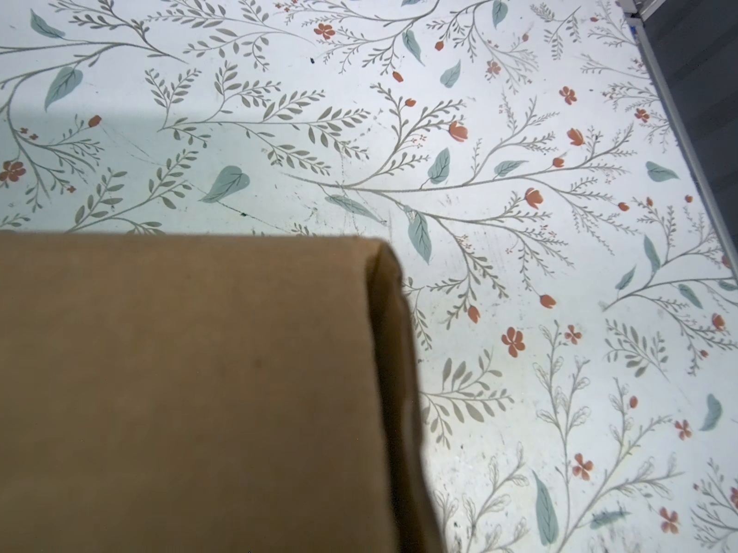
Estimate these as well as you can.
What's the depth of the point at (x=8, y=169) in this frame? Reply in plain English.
Relative to the camera, the point at (x=8, y=169) sits at a depth of 169 mm.

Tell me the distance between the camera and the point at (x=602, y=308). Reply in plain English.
The z-distance from the camera to the point at (x=602, y=308) is 230 mm.

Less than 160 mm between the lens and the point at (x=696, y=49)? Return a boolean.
false

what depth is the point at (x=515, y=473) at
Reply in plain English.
In camera coordinates, the point at (x=515, y=473) has a depth of 190 mm.

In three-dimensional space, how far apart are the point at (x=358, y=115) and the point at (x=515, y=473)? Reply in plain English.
The direct distance between the point at (x=358, y=115) and the point at (x=515, y=473) works out to 242 mm.

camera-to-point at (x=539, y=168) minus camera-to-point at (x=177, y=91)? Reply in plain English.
The extra depth of the point at (x=539, y=168) over the point at (x=177, y=91) is 47 mm.

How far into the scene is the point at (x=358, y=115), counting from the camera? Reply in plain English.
The range from the camera to the point at (x=358, y=115) is 226 mm.

